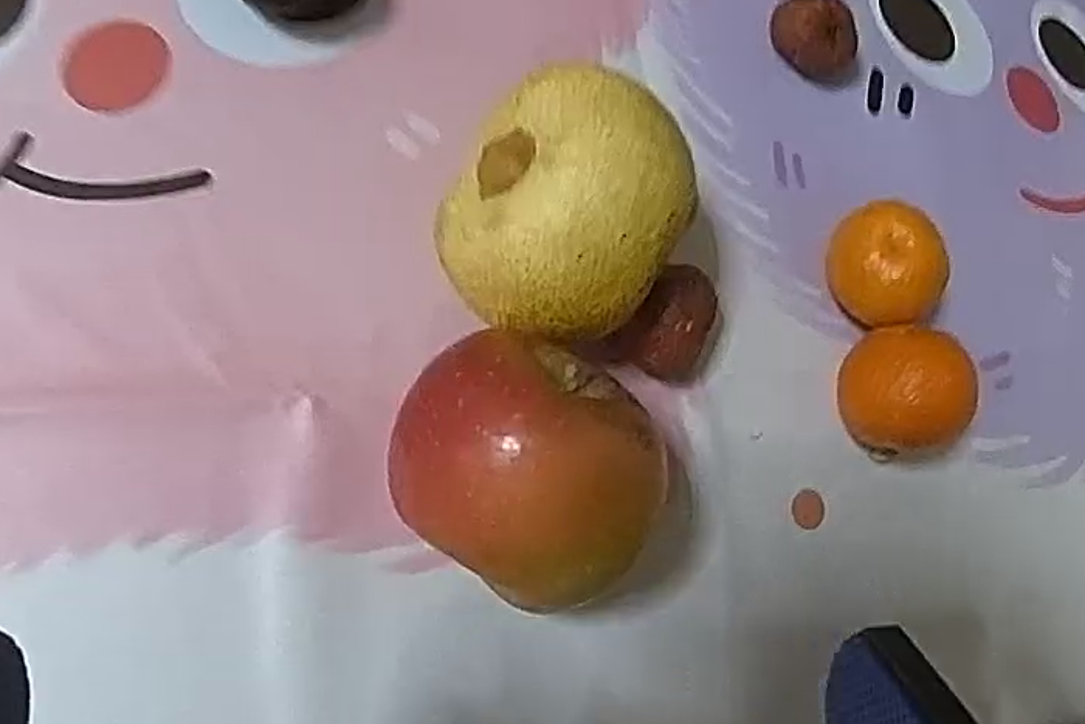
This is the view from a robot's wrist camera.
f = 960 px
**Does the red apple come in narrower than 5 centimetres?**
no

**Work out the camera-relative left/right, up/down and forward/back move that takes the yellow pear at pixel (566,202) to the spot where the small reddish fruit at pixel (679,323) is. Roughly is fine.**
right: 4 centimetres / down: 3 centimetres / forward: 4 centimetres

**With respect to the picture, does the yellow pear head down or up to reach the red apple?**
down

